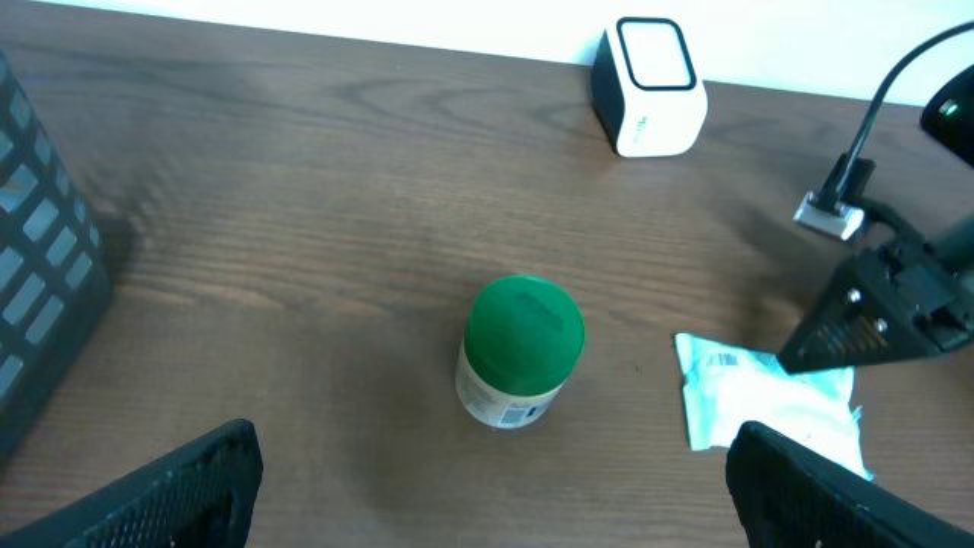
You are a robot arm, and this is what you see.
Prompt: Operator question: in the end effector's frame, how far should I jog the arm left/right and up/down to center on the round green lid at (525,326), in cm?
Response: 1.9 cm to the right and 7.2 cm down.

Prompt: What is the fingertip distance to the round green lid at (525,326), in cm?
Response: Approximately 17.6 cm.

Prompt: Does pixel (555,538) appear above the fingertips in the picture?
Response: No.

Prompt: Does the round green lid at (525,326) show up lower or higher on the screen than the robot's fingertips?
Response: Higher.

